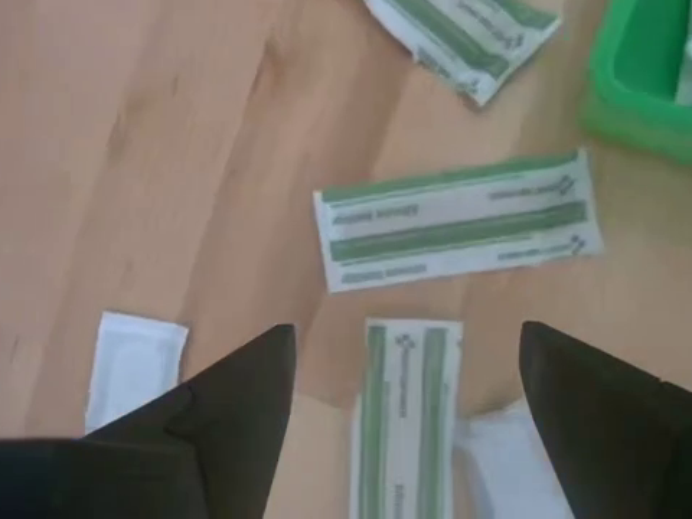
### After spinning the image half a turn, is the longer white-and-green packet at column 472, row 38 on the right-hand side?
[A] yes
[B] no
B

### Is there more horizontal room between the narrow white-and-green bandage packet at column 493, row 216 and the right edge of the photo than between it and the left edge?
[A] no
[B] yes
A

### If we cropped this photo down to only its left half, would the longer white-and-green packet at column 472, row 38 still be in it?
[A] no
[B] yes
A

